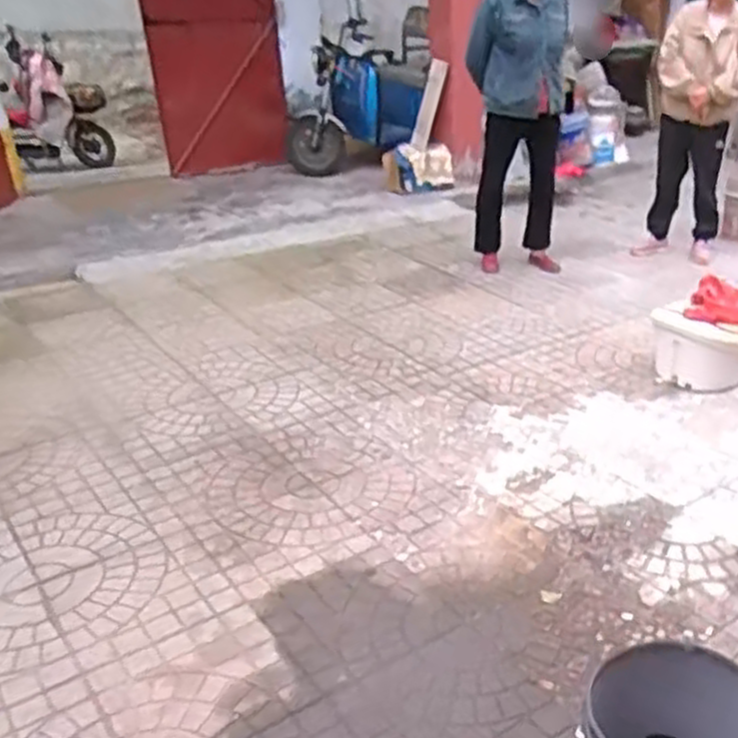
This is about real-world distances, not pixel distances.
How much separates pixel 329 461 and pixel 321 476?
0.091m

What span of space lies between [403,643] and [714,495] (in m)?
1.073

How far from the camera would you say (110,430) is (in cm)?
281.5

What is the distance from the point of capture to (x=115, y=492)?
2474 mm

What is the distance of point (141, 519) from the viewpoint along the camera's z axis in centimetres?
233.8

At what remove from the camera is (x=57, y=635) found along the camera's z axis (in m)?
1.929

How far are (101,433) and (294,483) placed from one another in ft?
2.496

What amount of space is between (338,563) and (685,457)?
115.3 cm

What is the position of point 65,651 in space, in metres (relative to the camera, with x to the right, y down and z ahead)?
(-0.681, 0.662, 1.862)

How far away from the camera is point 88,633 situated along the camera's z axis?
1928mm

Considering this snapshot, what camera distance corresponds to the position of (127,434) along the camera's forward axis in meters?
2.789

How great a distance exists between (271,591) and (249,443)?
0.718m

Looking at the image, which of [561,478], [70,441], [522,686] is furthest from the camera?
[70,441]

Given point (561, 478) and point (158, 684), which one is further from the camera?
point (561, 478)

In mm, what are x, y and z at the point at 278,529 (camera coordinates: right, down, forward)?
(-243, 468, 2241)

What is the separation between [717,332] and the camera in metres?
2.707

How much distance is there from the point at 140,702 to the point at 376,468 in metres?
1.011

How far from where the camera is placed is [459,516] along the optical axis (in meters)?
2.241

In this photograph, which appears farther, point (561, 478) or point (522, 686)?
point (561, 478)

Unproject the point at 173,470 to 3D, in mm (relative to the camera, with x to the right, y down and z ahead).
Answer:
(-591, 341, 2562)

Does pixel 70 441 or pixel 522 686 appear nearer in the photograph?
pixel 522 686

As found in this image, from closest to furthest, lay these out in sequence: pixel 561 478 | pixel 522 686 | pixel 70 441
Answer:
pixel 522 686 < pixel 561 478 < pixel 70 441

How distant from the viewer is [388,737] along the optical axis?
5.077 feet
